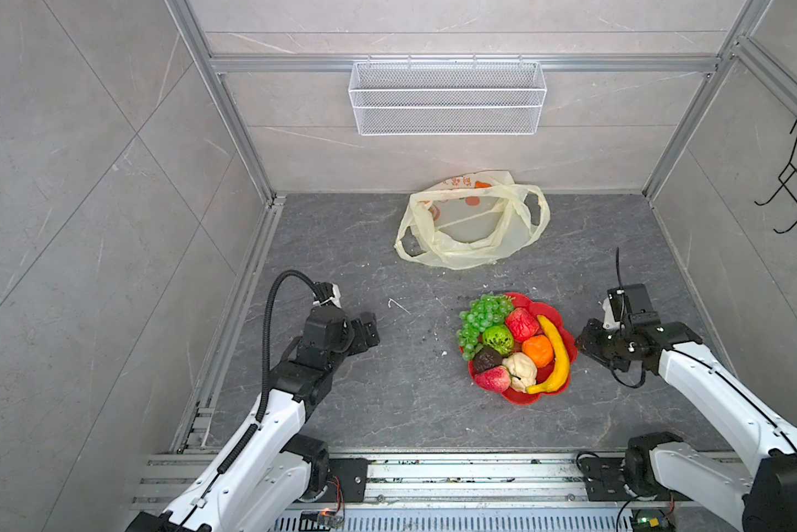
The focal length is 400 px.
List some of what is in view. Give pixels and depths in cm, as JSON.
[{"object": "translucent yellowish plastic bag", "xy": [474, 219], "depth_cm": 116.1}]
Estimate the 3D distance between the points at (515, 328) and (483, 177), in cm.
45.2
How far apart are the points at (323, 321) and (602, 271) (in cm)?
74.2
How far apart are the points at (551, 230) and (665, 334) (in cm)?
56.1
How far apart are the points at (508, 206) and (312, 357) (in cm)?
65.4
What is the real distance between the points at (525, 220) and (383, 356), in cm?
51.5
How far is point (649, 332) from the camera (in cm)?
60.7
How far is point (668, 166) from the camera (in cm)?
115.6
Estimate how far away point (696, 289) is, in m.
1.078
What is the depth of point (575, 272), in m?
1.057
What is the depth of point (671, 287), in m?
1.028
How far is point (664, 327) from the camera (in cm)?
61.6
